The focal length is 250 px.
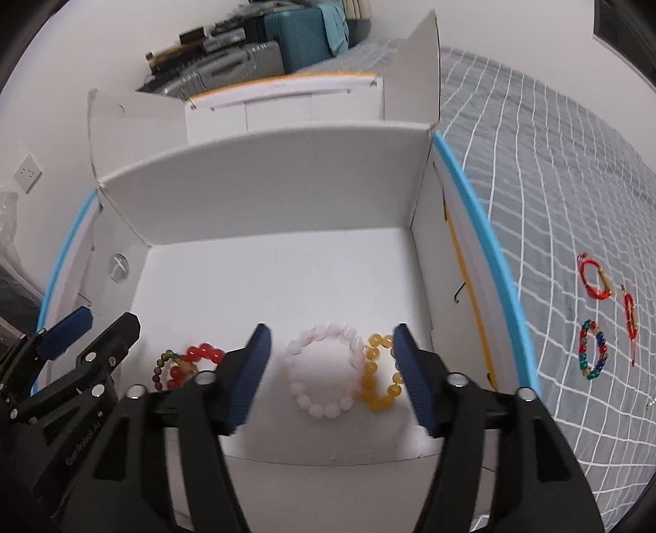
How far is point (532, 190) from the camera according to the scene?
0.969 ft

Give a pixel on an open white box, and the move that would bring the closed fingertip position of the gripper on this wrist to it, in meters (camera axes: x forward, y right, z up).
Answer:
(262, 184), offset (0.077, -0.064, 0.109)

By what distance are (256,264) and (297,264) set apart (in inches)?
1.66

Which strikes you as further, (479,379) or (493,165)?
(493,165)

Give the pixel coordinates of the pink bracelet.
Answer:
(323, 369)

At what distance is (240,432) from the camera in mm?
164

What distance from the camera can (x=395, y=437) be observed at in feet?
0.52

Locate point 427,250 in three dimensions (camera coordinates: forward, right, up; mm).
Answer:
(209, 80, 14)

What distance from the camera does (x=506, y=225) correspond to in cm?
25.4

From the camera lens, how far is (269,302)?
224mm

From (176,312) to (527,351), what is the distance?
0.28 meters

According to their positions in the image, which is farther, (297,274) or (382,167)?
(297,274)

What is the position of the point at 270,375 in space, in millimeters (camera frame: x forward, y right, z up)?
(190, -53, -89)

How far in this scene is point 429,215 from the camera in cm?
19.7

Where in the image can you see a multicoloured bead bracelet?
[592, 349]

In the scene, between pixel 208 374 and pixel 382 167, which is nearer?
pixel 208 374

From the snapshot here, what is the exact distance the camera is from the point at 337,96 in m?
0.34

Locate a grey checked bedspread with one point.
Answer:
(553,184)

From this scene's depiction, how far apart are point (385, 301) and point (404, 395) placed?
83 mm

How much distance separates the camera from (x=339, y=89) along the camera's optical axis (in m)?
0.33

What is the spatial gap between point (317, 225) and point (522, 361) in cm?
21.6
